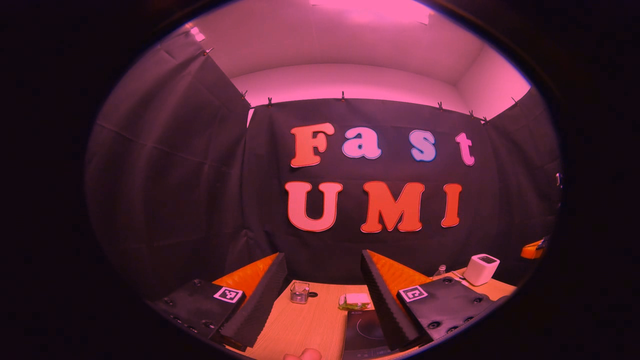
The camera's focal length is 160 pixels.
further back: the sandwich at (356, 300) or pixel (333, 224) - Pixel (333, 224)
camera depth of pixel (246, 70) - 143.1cm
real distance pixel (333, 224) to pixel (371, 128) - 67.4cm
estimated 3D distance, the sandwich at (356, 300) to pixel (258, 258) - 64.3cm
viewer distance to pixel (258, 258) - 83.7cm
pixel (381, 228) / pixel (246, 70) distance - 243.6cm
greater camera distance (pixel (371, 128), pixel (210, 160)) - Pixel (371, 128)
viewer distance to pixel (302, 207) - 86.1cm
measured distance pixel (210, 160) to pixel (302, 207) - 56.1cm
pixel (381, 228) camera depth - 76.0cm
